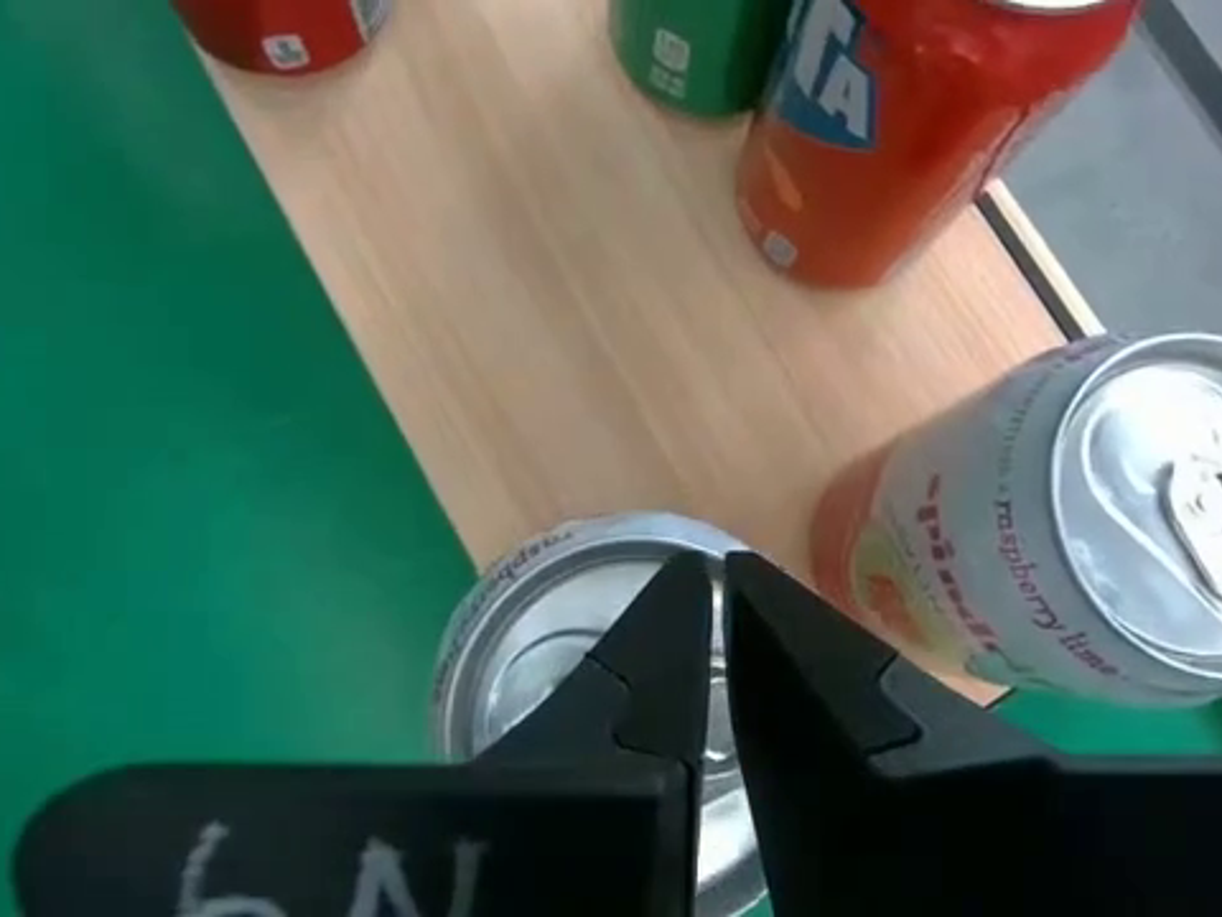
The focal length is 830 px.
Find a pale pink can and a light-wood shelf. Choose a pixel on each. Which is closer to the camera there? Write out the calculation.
Pale pink can: at (1116, 520), depth ≈ 12.7 cm
Light-wood shelf: at (543, 332), depth ≈ 25.2 cm
Comparison: 12.7 < 25.2
Closer to the camera: pale pink can
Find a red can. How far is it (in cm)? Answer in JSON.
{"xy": [912, 115], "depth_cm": 16.9}
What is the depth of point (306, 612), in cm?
27.3
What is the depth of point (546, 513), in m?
0.242
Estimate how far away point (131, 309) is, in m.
0.286
